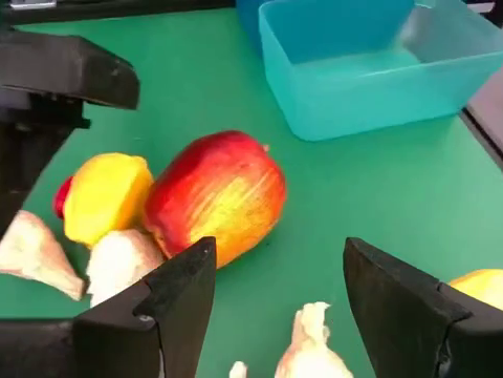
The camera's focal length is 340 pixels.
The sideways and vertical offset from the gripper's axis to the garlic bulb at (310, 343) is 1.9 cm to the right and 7.4 cm down.
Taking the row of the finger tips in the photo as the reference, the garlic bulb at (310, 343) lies below it.
